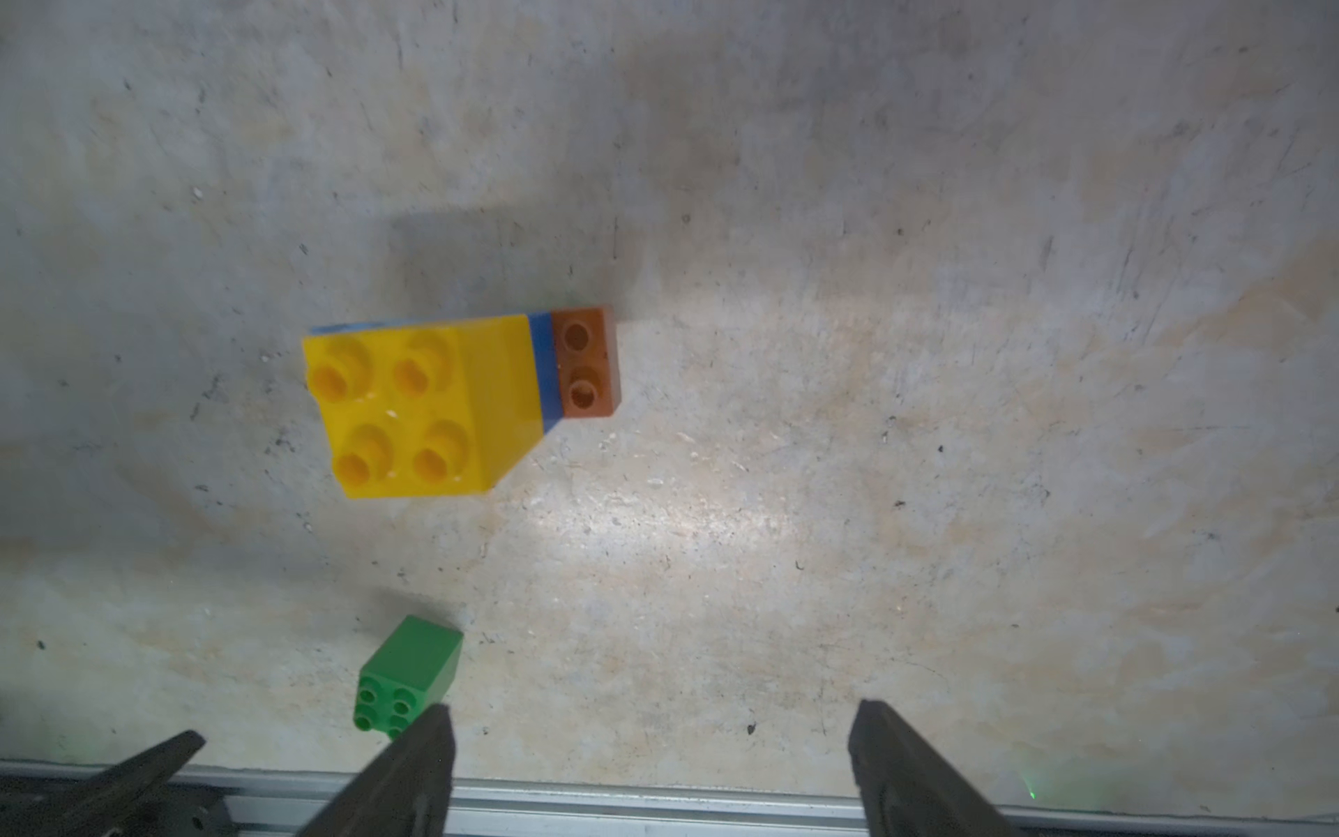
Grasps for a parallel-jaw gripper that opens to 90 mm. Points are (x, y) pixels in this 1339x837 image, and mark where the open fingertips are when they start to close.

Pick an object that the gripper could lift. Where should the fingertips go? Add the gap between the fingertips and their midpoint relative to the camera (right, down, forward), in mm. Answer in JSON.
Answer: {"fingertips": [[476, 259], [504, 492]], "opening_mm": 55, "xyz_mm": [-43, -14, 118]}

